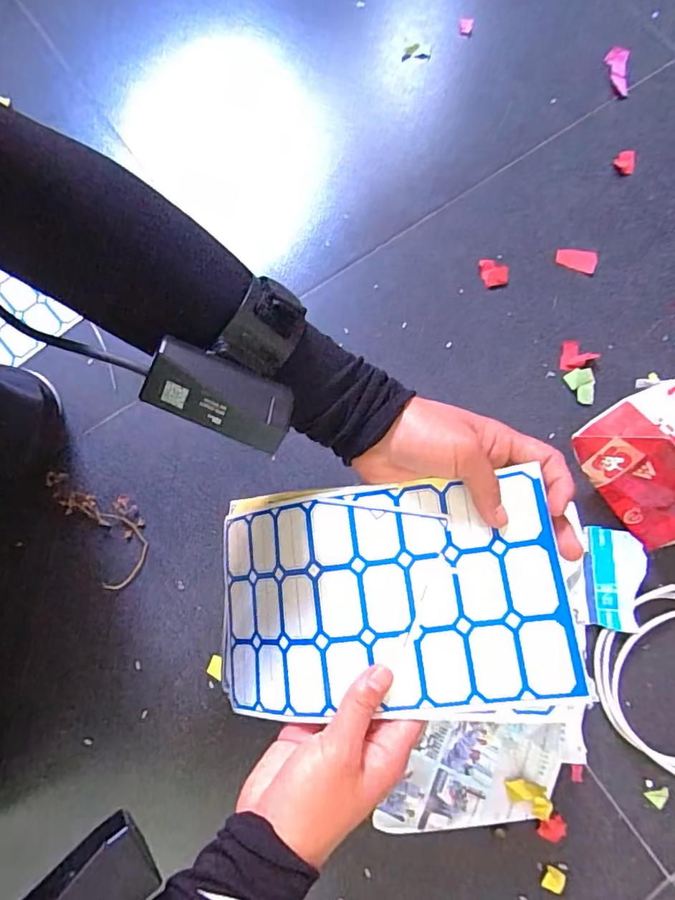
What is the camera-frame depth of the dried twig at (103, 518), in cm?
48.4
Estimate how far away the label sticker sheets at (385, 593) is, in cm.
32.4
